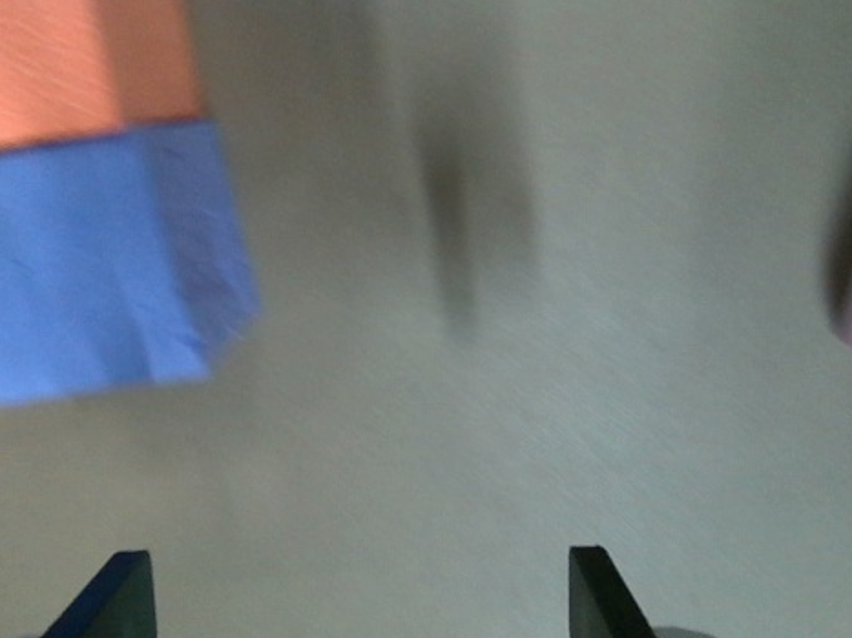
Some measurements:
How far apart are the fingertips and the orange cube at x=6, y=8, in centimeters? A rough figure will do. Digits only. 14
